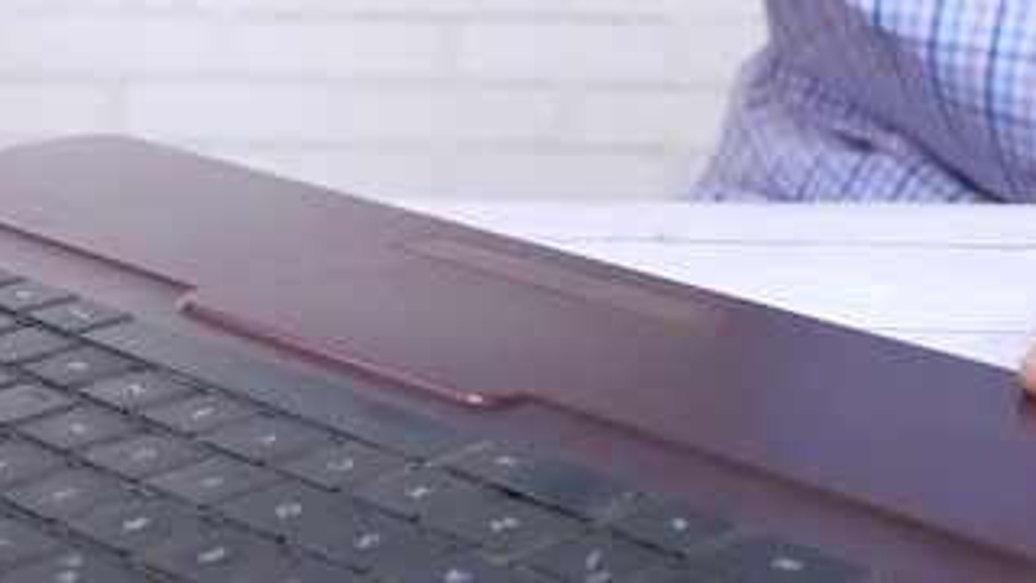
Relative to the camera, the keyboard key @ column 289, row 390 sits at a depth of 811 millimetres.
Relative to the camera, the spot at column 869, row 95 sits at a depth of 1192 millimetres.
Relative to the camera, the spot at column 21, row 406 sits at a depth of 801 millimetres.
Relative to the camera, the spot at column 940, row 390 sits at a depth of 835 millimetres.
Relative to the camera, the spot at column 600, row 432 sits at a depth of 806 millimetres.
